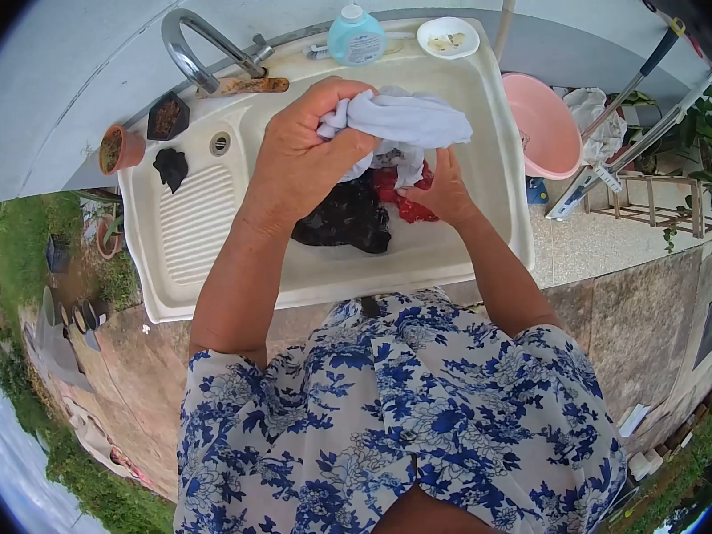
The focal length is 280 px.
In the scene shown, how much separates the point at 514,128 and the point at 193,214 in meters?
0.791

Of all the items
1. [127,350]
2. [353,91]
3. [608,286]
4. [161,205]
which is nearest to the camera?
[353,91]

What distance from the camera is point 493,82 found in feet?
1.369

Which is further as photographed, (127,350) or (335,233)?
(127,350)

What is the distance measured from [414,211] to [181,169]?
2.086 ft

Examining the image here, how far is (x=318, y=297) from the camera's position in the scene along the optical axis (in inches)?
23.22

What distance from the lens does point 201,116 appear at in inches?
20.46

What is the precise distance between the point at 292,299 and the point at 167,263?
43.4 centimetres

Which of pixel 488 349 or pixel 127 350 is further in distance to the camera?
pixel 127 350

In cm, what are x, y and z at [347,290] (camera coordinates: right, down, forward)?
(-1.8, 5.0, 58.7)

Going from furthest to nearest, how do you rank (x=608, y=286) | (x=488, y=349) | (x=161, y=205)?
(x=608, y=286) → (x=161, y=205) → (x=488, y=349)

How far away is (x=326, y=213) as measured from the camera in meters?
0.616

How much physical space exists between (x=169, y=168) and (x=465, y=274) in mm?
817

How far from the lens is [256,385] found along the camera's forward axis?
9.50 inches

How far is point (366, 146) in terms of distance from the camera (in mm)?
160

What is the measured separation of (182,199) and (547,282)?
169.4cm

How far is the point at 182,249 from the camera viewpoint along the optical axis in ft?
2.157

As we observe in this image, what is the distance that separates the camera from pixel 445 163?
0.388 m

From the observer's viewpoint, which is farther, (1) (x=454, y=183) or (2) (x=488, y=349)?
(1) (x=454, y=183)

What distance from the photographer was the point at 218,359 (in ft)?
0.768

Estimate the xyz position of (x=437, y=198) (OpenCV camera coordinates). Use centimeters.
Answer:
(12.2, -10.3, 39.2)

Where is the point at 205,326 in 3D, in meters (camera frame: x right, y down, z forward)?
(-0.151, 0.059, 0.241)

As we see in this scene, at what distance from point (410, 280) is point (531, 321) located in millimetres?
279
